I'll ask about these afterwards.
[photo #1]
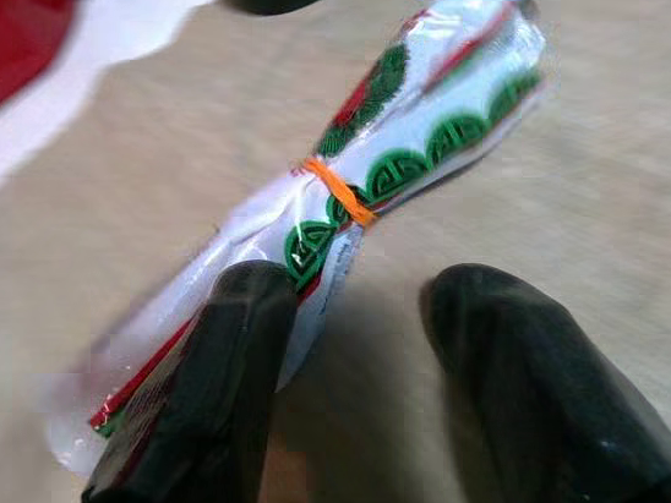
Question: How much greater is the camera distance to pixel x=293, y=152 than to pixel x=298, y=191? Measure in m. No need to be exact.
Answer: 0.02 meters

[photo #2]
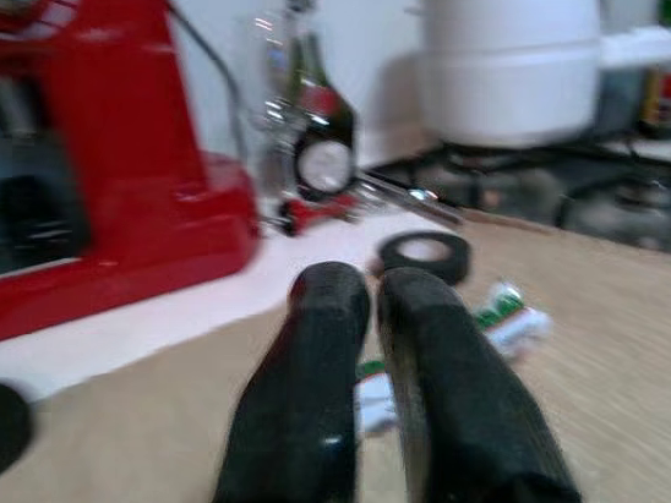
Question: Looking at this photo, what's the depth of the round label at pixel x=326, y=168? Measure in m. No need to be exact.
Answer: 0.49 meters

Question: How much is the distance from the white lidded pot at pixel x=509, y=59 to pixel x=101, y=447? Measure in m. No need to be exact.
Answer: 0.44 meters

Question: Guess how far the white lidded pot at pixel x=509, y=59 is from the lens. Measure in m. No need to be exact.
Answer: 0.45 meters

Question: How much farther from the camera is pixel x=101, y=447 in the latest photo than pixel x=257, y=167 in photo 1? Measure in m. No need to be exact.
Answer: 0.08 meters

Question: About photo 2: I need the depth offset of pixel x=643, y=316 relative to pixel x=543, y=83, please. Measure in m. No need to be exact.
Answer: -0.19 meters

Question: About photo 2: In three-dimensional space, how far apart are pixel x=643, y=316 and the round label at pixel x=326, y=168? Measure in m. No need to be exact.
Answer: 0.31 meters

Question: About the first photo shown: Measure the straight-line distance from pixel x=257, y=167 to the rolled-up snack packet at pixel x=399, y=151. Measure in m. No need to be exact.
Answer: 0.05 meters

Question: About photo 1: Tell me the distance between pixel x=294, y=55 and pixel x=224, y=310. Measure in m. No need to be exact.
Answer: 0.12 meters

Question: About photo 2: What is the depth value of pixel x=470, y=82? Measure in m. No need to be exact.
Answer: 0.48 meters

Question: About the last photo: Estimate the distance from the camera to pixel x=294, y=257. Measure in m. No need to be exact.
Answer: 0.40 meters

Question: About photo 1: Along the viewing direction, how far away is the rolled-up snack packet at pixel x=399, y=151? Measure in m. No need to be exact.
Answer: 0.12 meters

